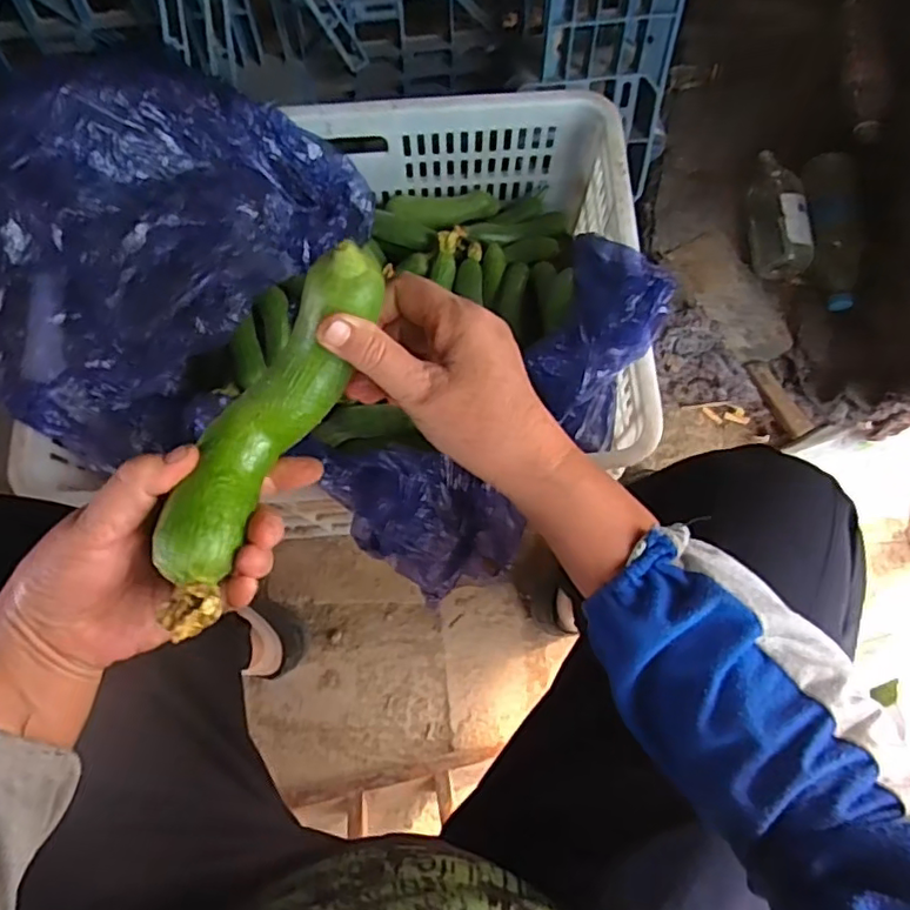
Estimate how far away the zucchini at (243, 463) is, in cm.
33.4
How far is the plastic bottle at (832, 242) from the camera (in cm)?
93.2
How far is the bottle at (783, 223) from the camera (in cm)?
93.9
